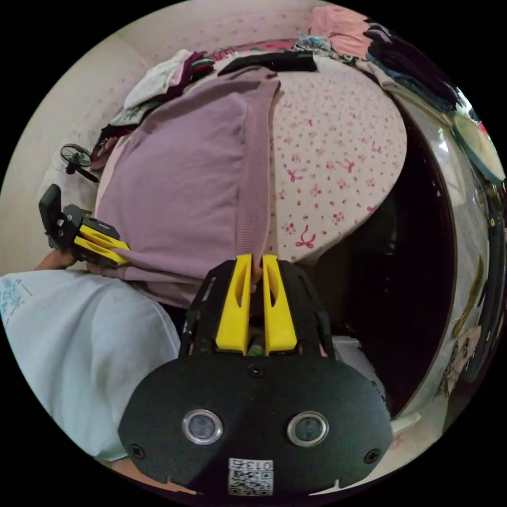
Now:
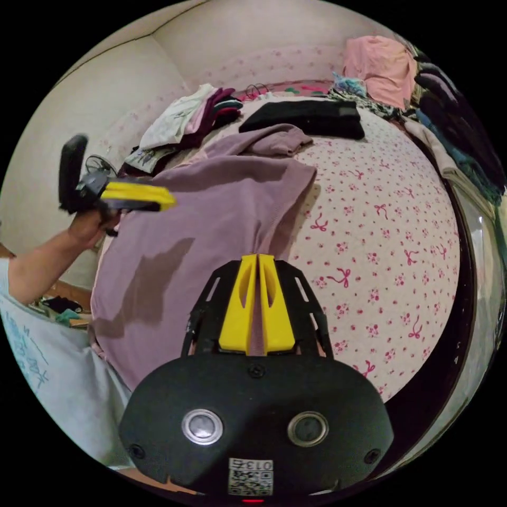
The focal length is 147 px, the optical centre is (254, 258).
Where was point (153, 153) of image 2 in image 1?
[138, 109]
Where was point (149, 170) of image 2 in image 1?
[137, 121]
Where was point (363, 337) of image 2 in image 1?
[334, 147]
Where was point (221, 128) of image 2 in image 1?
[198, 80]
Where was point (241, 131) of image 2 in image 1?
[218, 75]
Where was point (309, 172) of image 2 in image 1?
[275, 84]
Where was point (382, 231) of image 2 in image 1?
[330, 106]
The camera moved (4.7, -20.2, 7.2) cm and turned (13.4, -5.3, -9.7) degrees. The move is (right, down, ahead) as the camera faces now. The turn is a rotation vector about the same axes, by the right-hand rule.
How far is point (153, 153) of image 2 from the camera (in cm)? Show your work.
In image 1: (138, 109)
Lens distortion: too large to triangulate
Depth: about 40.5 cm
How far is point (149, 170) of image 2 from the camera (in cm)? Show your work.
In image 1: (137, 121)
Lens distortion: too large to triangulate
Depth: about 40.9 cm
